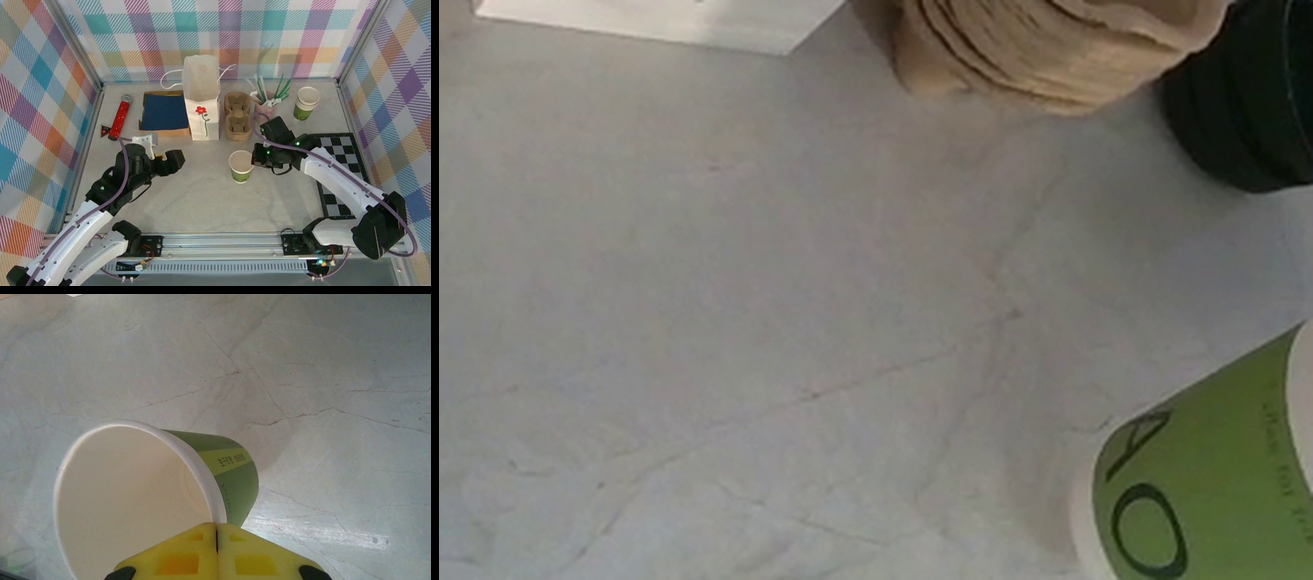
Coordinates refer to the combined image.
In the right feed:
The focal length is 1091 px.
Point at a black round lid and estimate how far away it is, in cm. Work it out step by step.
Location: (1261, 86)
Opposite edges: (1237, 1), (1272, 191)
Size in pixels = sqrt((1272 - 1237)^2 + (191 - 1)^2) = 193 px
True size ≈ 8.6 cm
Depth = focal length * true size / size in pixels = 1091 * 8.6 / 193 = 48.6 cm
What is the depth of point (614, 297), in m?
0.32
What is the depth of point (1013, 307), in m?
0.41
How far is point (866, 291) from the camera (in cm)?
37.2
